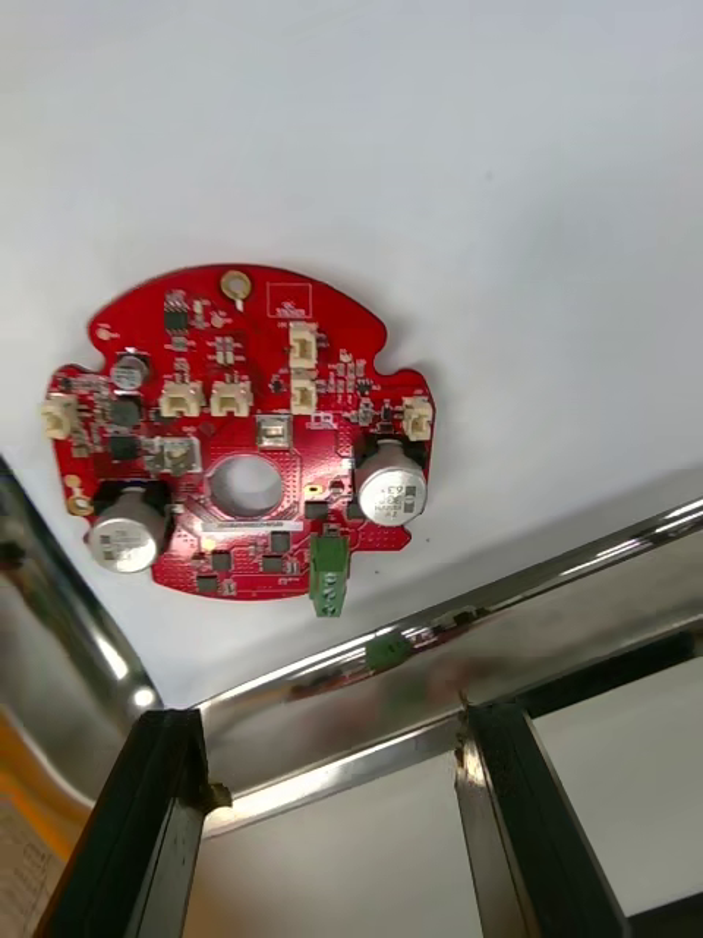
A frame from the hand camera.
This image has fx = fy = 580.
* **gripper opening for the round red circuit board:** 9.0 cm.
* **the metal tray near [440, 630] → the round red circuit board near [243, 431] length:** 7.9 cm.
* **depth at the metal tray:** 16.1 cm.
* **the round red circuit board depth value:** 13.7 cm.
